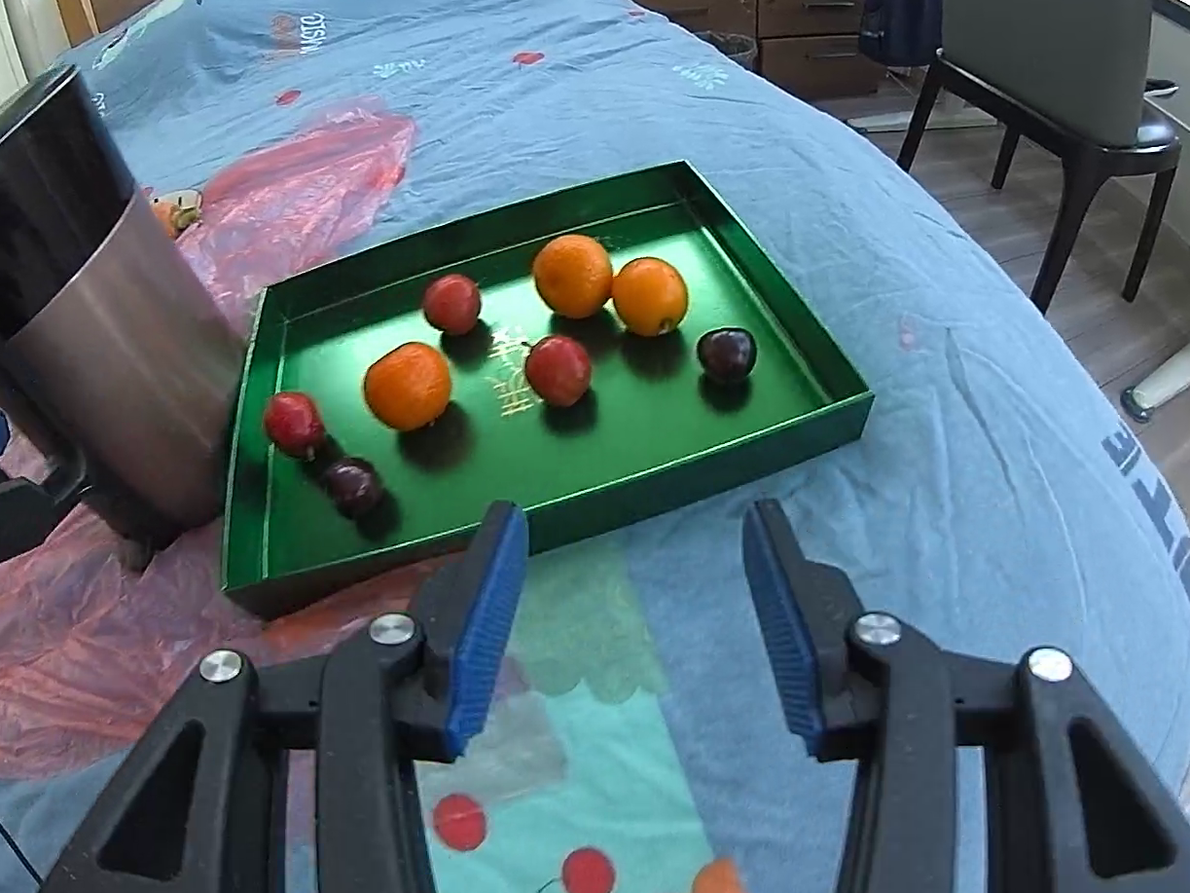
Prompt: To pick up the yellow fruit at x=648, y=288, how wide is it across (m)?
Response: About 0.038 meters across.

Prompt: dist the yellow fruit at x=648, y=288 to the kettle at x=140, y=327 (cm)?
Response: I'd say 25.2 centimeters.

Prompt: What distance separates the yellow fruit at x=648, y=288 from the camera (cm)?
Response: The camera is 29.7 centimeters from the yellow fruit at x=648, y=288.

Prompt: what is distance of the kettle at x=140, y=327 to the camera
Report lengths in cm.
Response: I'd estimate 20.6 centimeters.

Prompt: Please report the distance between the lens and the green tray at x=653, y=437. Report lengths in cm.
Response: It's 27.6 centimeters away.

